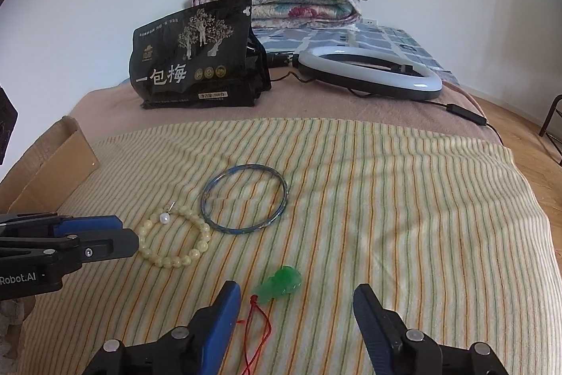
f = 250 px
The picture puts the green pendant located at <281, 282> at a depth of 145 millimetres.
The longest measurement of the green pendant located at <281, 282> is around 30 millimetres.
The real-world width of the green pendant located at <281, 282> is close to 16 millimetres.
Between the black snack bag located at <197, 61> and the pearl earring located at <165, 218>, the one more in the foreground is the pearl earring.
